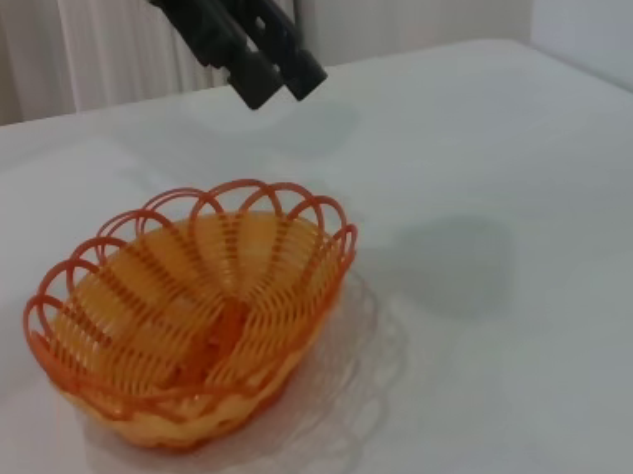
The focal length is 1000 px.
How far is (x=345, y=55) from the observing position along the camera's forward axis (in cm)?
190.7

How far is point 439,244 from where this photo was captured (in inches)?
21.33

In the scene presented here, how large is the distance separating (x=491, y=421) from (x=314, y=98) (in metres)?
0.415

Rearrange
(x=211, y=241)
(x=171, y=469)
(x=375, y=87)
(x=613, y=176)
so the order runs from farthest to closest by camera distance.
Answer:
1. (x=375, y=87)
2. (x=613, y=176)
3. (x=211, y=241)
4. (x=171, y=469)

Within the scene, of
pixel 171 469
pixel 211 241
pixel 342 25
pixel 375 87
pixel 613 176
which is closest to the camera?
pixel 171 469

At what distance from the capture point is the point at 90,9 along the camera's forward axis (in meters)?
2.022

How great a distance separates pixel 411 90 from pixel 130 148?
0.720 feet

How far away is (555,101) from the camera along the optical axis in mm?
727

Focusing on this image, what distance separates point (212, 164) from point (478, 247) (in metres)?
0.206

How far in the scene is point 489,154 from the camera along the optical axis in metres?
0.646

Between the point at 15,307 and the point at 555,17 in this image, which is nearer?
the point at 15,307

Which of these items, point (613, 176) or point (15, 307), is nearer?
point (15, 307)

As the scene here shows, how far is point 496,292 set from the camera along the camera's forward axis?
1.608ft

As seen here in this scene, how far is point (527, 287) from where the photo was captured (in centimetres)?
49.3

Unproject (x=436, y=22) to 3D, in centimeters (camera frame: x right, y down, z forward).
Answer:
(17.8, -31.9, 151.3)

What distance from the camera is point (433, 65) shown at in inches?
32.32

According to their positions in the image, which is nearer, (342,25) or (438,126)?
(438,126)

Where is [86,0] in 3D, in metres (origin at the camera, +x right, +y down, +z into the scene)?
(-0.460, -0.473, 2.018)

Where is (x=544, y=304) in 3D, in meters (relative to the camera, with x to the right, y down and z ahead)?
(0.107, 0.032, 0.478)

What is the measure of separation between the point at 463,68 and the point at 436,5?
28.57 inches

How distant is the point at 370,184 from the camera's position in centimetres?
61.7

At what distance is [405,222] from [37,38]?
1.857 m

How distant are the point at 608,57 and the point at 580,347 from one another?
15.04 inches
